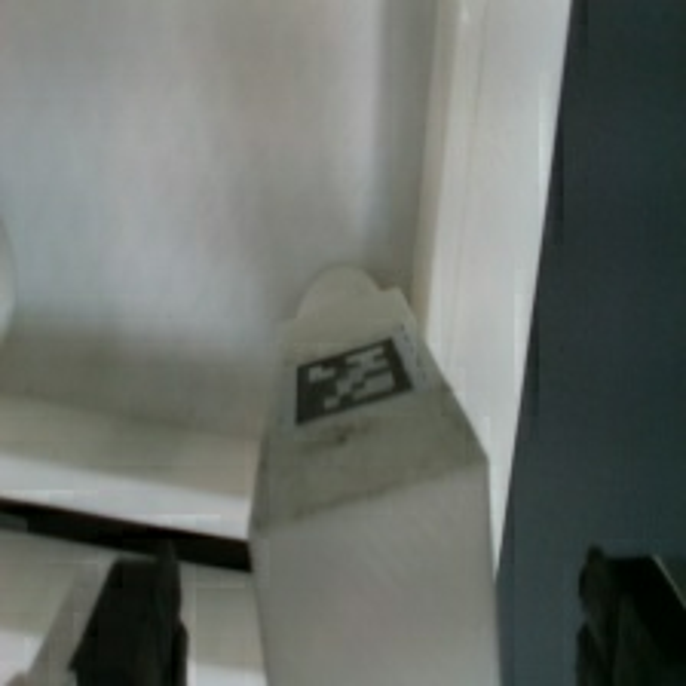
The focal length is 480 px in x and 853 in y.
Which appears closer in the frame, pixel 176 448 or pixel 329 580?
pixel 329 580

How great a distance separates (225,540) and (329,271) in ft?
0.193

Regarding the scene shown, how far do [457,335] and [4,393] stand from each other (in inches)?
5.30

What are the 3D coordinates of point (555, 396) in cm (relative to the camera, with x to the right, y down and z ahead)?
(6.9, 1.1, 16.1)

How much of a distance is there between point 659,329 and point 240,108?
0.460ft

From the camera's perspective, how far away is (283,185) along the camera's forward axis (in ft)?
0.472

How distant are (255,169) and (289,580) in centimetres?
9.3

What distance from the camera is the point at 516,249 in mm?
126

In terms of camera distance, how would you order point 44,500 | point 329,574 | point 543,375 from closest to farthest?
point 329,574
point 44,500
point 543,375

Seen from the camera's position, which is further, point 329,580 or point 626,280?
point 626,280

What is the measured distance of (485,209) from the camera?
125 millimetres

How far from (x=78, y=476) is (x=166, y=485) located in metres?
0.025

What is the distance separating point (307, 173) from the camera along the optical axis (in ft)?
0.472

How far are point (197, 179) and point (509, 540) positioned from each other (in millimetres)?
122

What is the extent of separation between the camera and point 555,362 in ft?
0.523

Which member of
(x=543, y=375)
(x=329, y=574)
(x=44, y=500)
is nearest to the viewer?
(x=329, y=574)

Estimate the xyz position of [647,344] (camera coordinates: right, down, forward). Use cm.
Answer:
(9.9, 0.1, 16.1)

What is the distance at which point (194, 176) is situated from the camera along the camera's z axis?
14.2 cm

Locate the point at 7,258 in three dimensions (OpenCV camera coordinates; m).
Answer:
(-0.099, -0.013, 0.140)

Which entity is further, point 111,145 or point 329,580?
point 111,145

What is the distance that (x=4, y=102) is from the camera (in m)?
0.136

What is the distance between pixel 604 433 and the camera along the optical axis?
0.164m

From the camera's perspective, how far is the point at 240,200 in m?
0.144
